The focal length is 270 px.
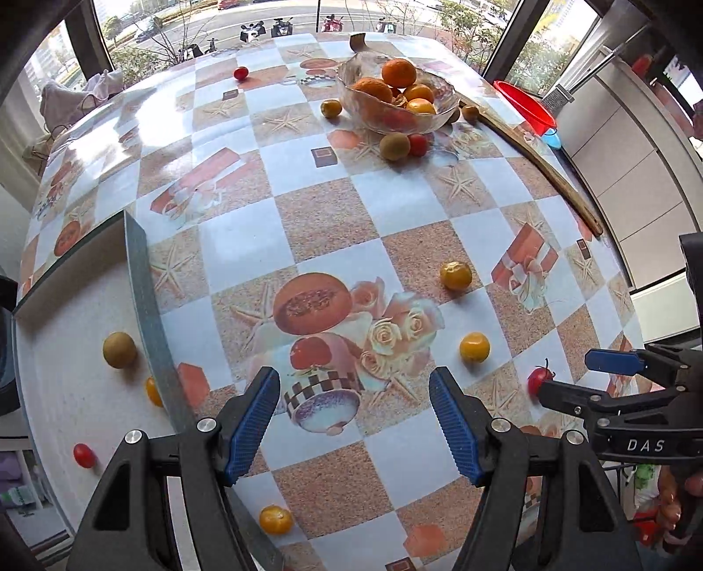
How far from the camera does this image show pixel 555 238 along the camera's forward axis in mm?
233

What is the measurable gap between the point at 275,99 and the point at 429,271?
0.843 ft

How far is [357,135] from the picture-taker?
233mm

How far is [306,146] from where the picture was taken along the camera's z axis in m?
0.22

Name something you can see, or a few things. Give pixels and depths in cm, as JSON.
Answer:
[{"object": "tray", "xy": [144, 307], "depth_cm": 14.3}]

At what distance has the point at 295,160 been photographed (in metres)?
0.21

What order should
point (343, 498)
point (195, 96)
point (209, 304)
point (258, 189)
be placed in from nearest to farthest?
point (343, 498) → point (209, 304) → point (258, 189) → point (195, 96)

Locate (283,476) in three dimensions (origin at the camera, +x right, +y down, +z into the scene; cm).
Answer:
(-4.7, 11.7, 14.8)

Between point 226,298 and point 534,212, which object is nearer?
point 226,298

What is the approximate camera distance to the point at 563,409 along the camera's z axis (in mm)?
119

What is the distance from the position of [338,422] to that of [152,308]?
0.502ft

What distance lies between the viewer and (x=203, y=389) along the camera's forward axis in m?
0.16

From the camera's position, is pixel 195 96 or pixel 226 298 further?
pixel 195 96

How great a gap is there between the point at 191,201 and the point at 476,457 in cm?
25.5

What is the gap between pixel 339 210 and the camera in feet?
0.67

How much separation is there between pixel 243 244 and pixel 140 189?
0.15 metres

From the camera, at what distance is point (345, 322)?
0.596ft

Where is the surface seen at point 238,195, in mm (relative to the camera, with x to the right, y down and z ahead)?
(-96, -87, 199)
